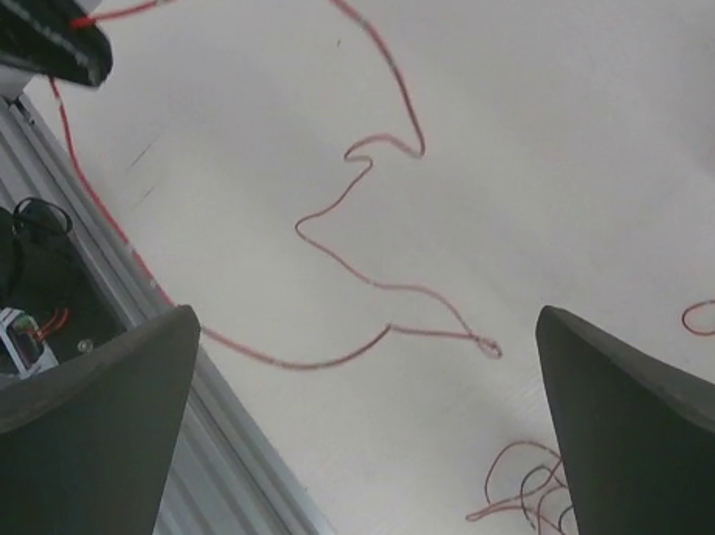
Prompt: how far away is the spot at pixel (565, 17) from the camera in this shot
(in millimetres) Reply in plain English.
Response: Measured from the camera, the spot at pixel (565, 17) is 478 millimetres away.

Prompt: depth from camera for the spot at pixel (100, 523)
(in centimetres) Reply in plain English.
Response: The z-distance from the camera to the spot at pixel (100, 523) is 10.0 centimetres.

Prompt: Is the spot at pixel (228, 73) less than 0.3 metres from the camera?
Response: Nope

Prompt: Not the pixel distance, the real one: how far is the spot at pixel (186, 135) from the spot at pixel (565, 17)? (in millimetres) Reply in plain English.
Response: In the real scene, the spot at pixel (186, 135) and the spot at pixel (565, 17) are separated by 355 millimetres, point to point.

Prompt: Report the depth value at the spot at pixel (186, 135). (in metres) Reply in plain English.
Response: Seen from the camera, the spot at pixel (186, 135) lies at a depth of 0.580 metres.

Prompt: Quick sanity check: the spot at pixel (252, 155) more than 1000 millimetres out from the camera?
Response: Nope

